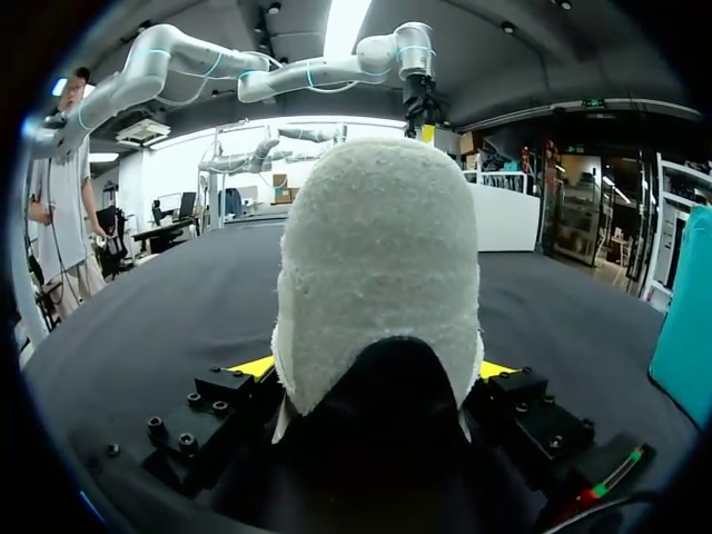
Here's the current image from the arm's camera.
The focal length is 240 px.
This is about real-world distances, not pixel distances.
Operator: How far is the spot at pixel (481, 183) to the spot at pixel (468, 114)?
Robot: Roughly 1.60 m in a straight line.
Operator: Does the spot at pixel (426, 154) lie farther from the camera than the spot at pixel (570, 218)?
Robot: No
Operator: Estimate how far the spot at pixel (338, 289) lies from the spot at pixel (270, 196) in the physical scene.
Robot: ~4.56 m
